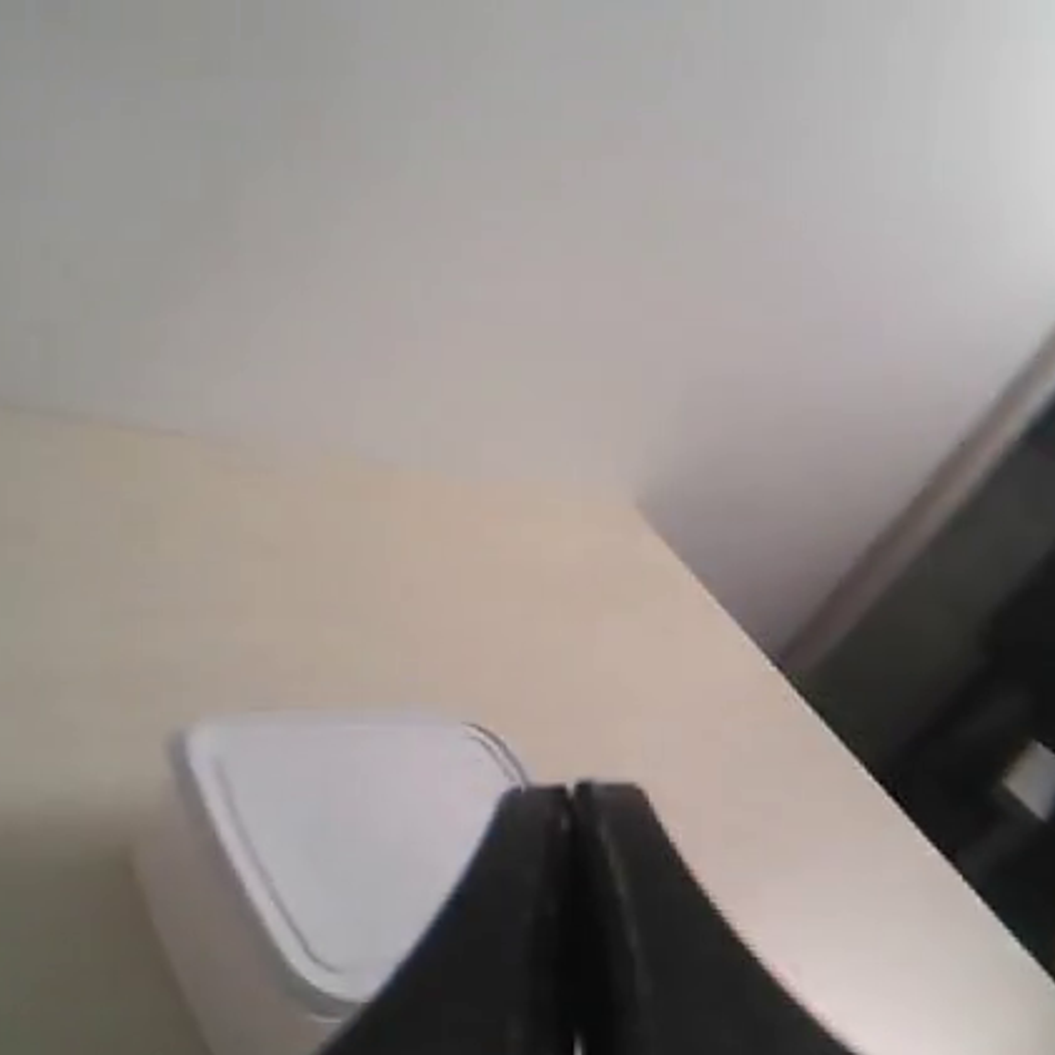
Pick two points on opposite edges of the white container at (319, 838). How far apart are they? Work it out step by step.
True span: about 14.4 cm
Opposite edges: (188, 1003), (380, 715)
Span in pixels = sqrt((380 - 188)^2 + (1003 - 715)^2) = 346 px
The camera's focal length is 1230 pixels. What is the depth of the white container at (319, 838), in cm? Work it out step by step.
Distance from the camera = focal length * true span / span in pixels = 1230 * 14.4 / 346 = 51.2 cm
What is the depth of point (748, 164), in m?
0.925
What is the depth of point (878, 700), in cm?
215.1
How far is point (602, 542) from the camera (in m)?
1.054
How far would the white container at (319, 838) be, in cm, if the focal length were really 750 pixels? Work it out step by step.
Distance from the camera = focal length * true span / span in pixels = 750 * 14.4 / 346 = 31.2 cm
